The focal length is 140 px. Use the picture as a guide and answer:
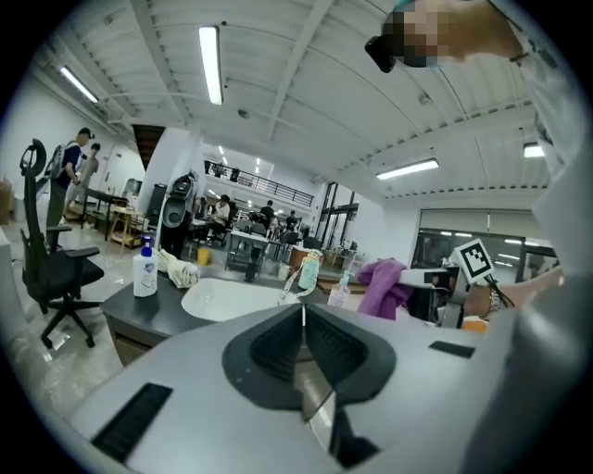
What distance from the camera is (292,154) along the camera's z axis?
2.85m

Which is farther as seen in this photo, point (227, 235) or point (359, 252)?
point (359, 252)

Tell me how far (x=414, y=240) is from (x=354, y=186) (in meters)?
2.17

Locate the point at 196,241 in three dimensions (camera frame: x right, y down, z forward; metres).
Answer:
(-2.061, 0.104, 2.452)

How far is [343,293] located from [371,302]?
277mm

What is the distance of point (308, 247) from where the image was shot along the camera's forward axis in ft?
11.06

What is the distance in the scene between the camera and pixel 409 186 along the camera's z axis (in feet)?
9.36

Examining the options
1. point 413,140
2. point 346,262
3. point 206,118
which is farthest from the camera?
point 346,262

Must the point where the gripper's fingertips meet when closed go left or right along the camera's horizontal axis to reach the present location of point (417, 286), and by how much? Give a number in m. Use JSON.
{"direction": "right", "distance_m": 0.193}

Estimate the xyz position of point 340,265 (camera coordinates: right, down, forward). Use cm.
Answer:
(148.8, 105.9, 488.6)

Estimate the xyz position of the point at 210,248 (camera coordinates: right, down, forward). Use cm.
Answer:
(-178.1, 25.3, 253.9)

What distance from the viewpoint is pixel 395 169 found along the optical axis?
1.99 m

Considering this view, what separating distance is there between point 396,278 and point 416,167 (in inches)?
97.21

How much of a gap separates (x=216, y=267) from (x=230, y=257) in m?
0.32

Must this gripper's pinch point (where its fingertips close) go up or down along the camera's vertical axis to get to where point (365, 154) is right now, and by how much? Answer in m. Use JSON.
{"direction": "up", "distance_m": 1.656}

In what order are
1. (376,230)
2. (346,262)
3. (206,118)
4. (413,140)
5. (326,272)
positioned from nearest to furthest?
(413,140), (206,118), (326,272), (376,230), (346,262)

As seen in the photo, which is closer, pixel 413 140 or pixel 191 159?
pixel 413 140

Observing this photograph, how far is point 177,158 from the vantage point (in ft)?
6.76

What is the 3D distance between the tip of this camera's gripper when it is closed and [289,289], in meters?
0.61

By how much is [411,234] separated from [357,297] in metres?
2.20

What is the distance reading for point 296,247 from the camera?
291.7 cm

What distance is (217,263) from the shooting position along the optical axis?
2.58m

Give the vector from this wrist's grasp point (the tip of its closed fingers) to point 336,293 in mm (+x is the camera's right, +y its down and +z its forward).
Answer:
(126, 151, 361)

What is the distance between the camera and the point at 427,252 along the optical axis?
2.79m

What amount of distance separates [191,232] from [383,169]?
159.51 inches

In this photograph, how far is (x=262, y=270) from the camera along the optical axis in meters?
2.94

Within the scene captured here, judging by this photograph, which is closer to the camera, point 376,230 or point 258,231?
point 258,231
